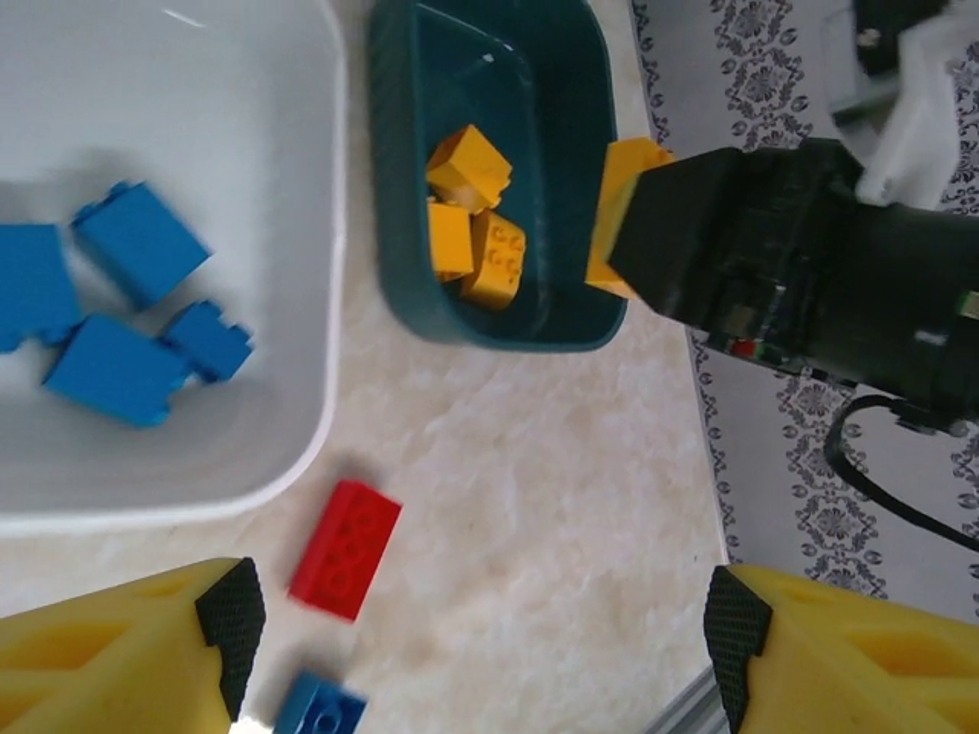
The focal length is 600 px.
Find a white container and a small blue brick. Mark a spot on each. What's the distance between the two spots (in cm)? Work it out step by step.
White container: at (211, 100), depth: about 29.5 cm
Small blue brick: at (133, 237), depth: about 23.9 cm
Offset in the image plane: about 8.1 cm
Depth offset = 29.5 - 23.9 = 5.6 cm
Distance = sqrt(offset in the image plane^2 + depth offset^2) = sqrt(8.1^2 + 5.6^2) = 9.8 cm
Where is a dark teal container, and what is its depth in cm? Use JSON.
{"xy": [511, 68], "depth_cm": 43.4}
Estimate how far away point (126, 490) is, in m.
0.236
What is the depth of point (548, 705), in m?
0.407
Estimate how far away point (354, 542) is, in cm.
30.4
